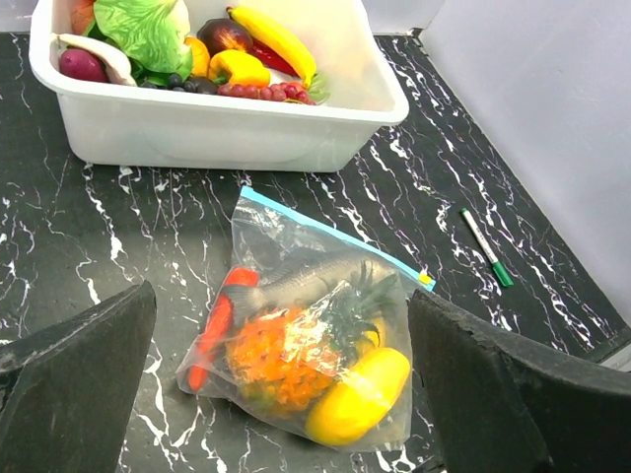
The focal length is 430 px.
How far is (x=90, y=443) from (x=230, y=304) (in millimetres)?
341

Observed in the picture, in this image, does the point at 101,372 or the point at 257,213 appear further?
the point at 257,213

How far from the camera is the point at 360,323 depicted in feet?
1.41

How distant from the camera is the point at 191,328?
1.464 ft

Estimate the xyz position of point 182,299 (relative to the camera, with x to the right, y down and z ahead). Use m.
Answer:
(-0.146, 0.069, 0.458)

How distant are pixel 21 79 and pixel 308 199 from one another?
1.325 feet

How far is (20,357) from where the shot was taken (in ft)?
0.26

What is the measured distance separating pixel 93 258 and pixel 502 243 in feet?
1.99

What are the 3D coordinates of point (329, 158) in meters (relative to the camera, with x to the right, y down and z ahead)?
(0.019, -0.108, 0.592)

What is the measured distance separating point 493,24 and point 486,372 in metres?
0.94

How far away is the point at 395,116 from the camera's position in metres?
0.53

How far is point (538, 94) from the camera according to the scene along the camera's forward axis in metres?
0.81

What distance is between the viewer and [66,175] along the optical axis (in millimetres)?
475

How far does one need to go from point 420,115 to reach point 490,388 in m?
0.78

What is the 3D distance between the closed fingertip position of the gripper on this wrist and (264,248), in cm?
33.7

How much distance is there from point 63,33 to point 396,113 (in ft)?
1.30

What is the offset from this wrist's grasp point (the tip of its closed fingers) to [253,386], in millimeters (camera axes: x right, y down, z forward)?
(-42, 112, 221)

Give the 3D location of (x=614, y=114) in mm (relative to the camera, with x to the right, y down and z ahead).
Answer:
(483, -197, 720)

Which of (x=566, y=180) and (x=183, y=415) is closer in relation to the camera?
(x=183, y=415)

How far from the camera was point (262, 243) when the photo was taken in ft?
1.59

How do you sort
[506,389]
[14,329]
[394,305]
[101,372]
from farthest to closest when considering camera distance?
1. [394,305]
2. [14,329]
3. [101,372]
4. [506,389]

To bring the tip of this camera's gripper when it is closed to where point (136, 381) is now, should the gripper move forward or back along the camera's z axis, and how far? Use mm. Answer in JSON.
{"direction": "back", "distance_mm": 20}

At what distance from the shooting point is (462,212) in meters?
0.71

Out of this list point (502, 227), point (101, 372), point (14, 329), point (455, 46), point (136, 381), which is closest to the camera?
point (101, 372)

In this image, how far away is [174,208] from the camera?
1.671ft

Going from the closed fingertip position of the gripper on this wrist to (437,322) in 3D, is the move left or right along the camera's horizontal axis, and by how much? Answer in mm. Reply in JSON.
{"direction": "right", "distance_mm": 46}

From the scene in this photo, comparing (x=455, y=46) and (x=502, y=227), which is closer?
(x=502, y=227)
